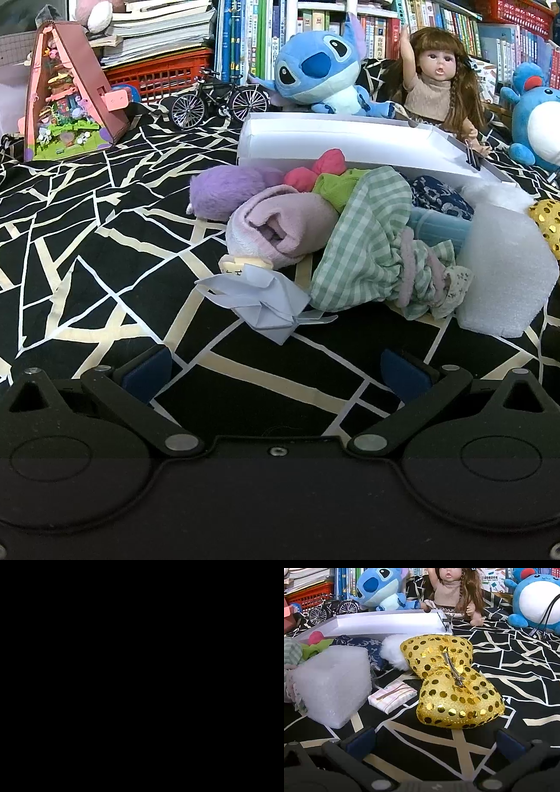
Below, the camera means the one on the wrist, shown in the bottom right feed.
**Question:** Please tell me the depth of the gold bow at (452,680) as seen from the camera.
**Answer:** 16 centimetres

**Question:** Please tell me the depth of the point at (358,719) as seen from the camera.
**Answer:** 17 centimetres

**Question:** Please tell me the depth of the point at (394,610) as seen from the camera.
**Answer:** 52 centimetres

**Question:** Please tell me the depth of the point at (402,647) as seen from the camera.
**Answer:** 20 centimetres

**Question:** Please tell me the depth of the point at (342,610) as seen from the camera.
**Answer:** 57 centimetres

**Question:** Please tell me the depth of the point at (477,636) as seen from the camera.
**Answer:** 38 centimetres

